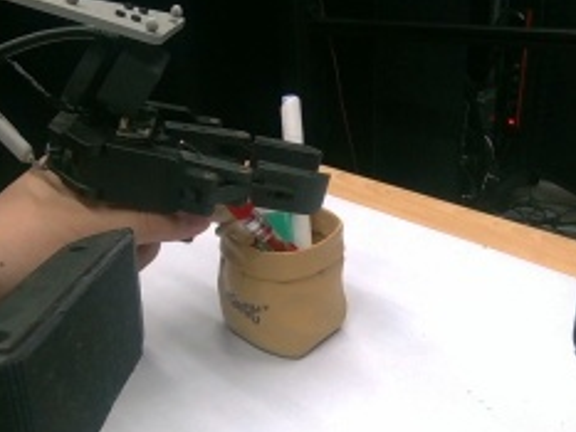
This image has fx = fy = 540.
what is distance of the spot at pixel (448, 127) to the camera -> 159.7 cm.
what is distance of the spot at pixel (199, 356) to the camera -> 34.3 cm.
what is distance of the spot at pixel (339, 206) to the camera -> 54.6 cm.
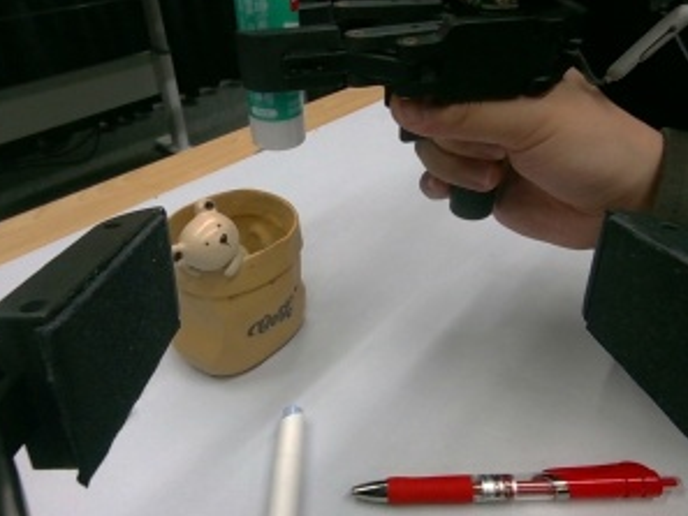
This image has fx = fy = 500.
what is distance of the spot at pixel (105, 126) to the camera -> 217.9 cm.
what is distance of the spot at pixel (635, 47) to the camera -> 21.4 cm.
what is distance of the spot at pixel (126, 77) to the camera -> 173.6 cm.
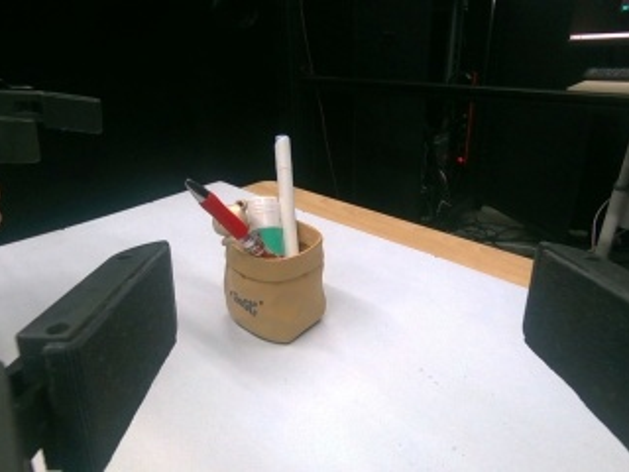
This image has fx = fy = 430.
what is distance of the spot at pixel (321, 109) to the camera -> 156.1 cm.
what is distance of the spot at pixel (455, 305) to the camera -> 38.0 cm.
what is distance of the spot at pixel (227, 347) to the camera -> 33.4 cm.
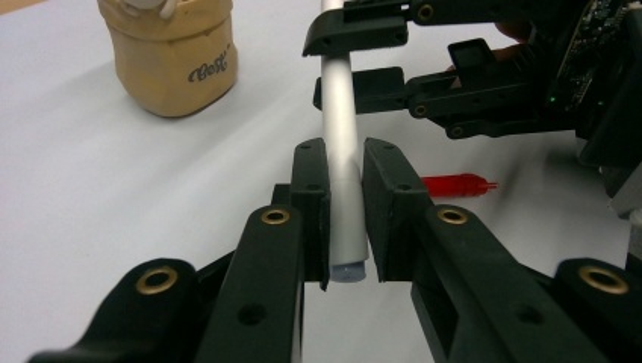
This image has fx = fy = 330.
what is distance of the spot at pixel (467, 136) to the camera -> 16.4 cm.
what is distance of the spot at pixel (617, 34) to the camera -> 11.5 cm.
what is distance of the spot at pixel (179, 29) to the camera -> 19.0 cm.
